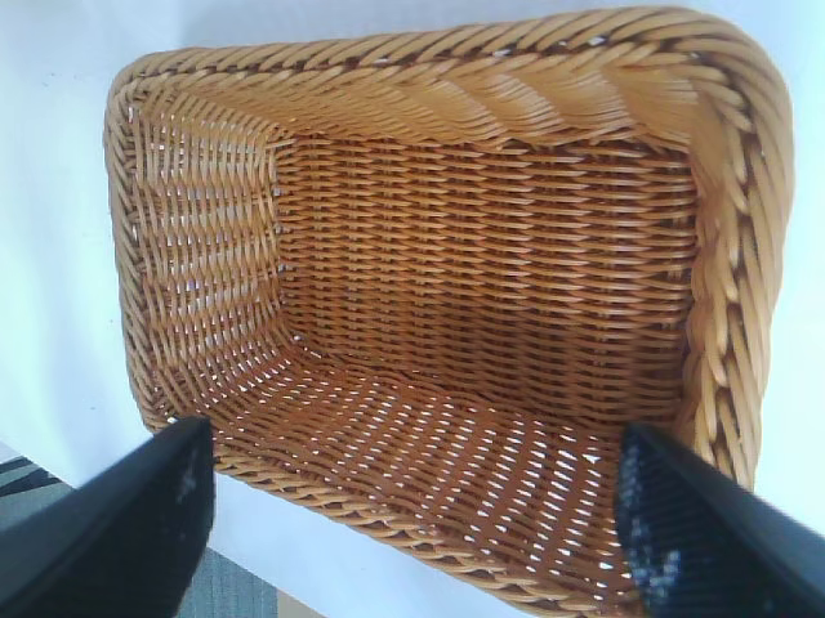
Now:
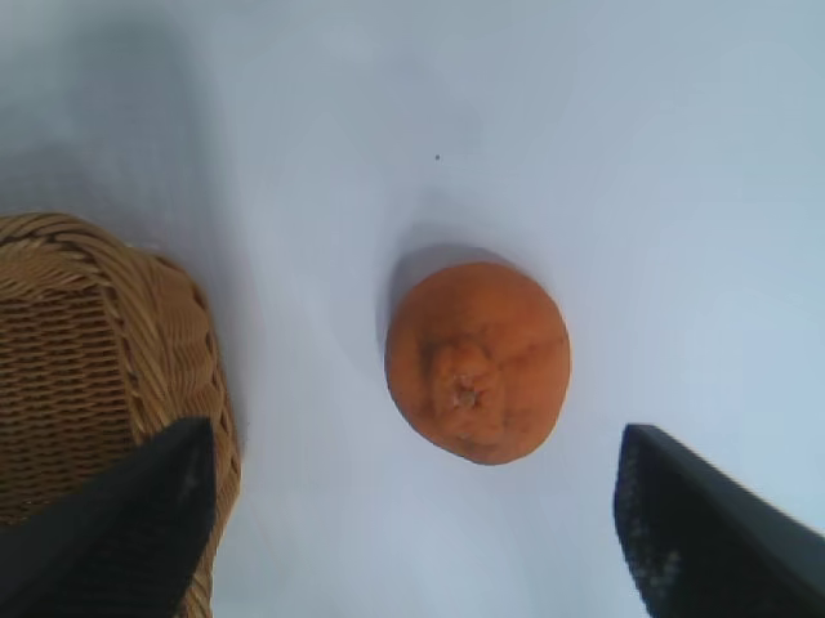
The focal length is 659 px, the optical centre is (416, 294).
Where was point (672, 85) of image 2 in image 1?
out of view
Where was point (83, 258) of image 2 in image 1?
[719, 80]
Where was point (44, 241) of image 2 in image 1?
[654, 50]
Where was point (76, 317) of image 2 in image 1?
[531, 179]
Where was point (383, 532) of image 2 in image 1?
out of view
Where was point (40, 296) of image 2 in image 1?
[497, 147]
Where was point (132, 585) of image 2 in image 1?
on the gripper
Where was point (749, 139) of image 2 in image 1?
out of view
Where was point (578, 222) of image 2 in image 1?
out of view
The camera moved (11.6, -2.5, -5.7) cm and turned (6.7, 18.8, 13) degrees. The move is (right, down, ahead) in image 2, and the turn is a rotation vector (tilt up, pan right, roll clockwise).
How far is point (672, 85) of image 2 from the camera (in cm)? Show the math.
Match in image 1: out of view, so can't triangulate
Depth: about 27.2 cm
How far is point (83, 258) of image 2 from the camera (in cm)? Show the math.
Match in image 1: (719, 80)
Lens distortion: small
With the camera's turn undone = (719, 80) rotated by (-6.7, -18.8, -13) degrees = (440, 143)
Disparity in x = 440 - 83 = 357 px
Pixels from centre = 440 - 416 = 24 px
Depth = (focal length * move right - pixels from centre * move ahead) / disparity = (659 * 11.6 - 24 * (-5.7)) / 357 = (7644.4 - (-136.8)) / 357 = 7781.2 / 357 = 21.8 cm
